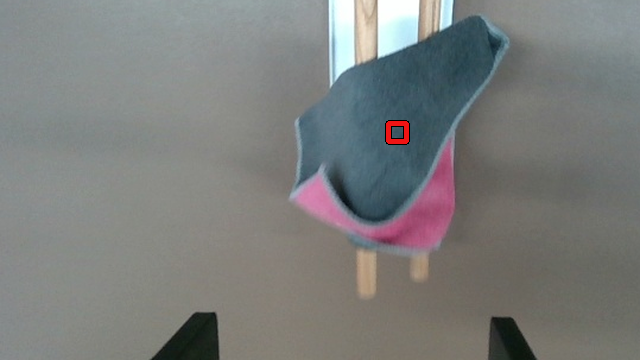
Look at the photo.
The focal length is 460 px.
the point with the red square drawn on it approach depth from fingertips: 143 mm.
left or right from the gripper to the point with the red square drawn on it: Right.
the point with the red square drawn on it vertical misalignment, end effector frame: Up by 71 mm.
